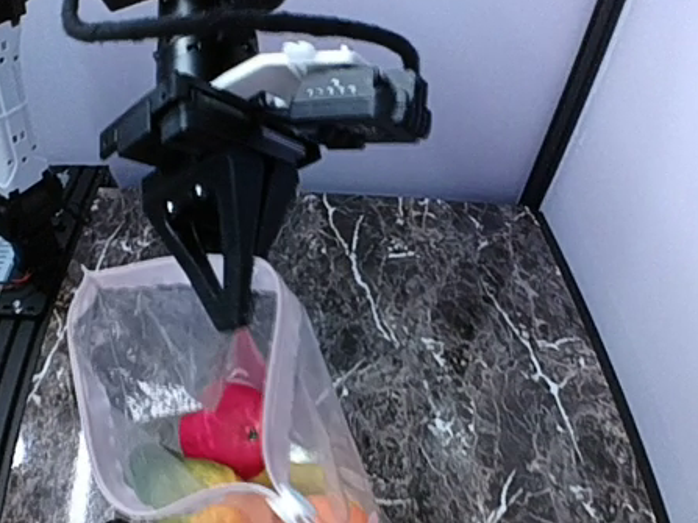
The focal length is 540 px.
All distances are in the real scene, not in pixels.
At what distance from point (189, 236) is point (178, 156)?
0.039 meters

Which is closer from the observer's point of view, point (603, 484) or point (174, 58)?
point (174, 58)

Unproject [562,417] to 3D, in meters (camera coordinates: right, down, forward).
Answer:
(0.254, 0.184, 0.582)

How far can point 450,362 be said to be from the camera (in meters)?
0.620

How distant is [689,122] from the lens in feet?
1.756

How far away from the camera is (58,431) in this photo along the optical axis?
48.5 cm

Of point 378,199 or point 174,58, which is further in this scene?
point 378,199

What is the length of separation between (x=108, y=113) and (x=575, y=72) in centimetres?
71.7

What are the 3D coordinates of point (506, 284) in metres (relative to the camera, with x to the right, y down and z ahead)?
(0.222, 0.032, 0.730)

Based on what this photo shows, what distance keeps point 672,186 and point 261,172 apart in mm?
546

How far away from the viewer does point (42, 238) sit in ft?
1.951

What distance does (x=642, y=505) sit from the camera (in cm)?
50.5

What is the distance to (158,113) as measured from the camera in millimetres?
212

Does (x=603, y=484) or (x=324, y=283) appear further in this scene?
(x=324, y=283)

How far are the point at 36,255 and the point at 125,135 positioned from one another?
47.7 cm

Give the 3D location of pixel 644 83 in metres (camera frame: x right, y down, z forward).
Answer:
(0.392, -0.243, 0.616)

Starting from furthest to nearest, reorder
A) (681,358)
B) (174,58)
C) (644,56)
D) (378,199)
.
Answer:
1. (378,199)
2. (644,56)
3. (681,358)
4. (174,58)

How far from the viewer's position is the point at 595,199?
0.732m

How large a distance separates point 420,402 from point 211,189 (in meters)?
0.416

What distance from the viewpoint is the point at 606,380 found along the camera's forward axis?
2.139 feet

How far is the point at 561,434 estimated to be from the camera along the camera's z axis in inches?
22.21

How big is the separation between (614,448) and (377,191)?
0.541 m

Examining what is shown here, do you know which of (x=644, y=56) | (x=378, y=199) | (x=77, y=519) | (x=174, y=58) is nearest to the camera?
(x=174, y=58)
